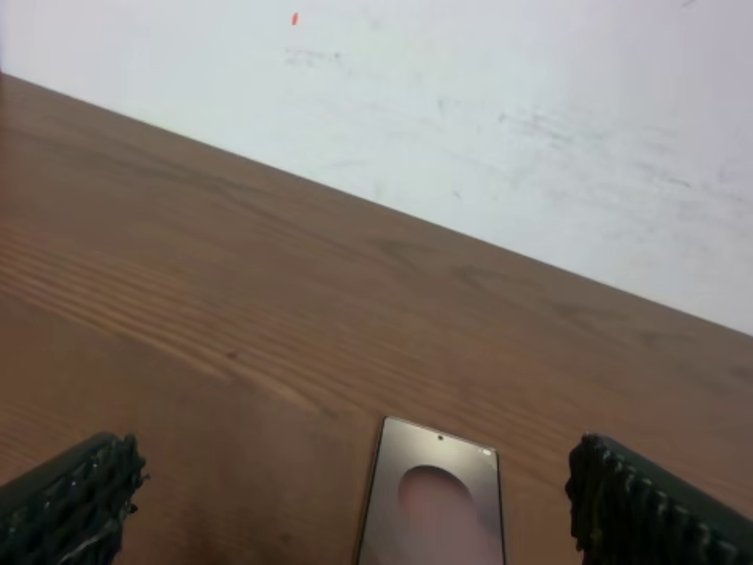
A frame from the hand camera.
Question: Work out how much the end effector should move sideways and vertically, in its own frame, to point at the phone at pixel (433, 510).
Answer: The gripper should go 4.4 centimeters to the right and 16.4 centimeters down.

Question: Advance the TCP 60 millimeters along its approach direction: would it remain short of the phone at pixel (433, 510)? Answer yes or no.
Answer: Yes.

